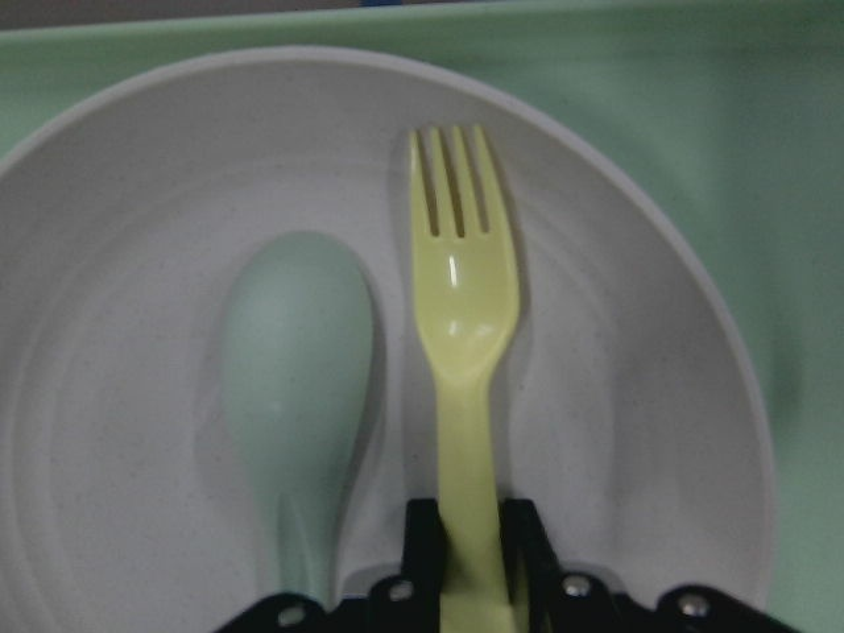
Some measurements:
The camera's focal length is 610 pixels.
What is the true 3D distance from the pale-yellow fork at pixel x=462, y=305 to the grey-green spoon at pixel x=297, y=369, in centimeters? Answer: My estimate is 4.0cm.
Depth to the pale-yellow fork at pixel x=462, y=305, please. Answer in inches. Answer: The camera is 5.5in from the pale-yellow fork at pixel x=462, y=305.
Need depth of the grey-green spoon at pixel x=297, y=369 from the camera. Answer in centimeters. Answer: It's 13.9cm away.
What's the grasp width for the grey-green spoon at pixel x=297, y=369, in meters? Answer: Around 0.033m, I'd say.
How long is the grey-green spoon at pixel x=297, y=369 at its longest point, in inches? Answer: 3.2in.
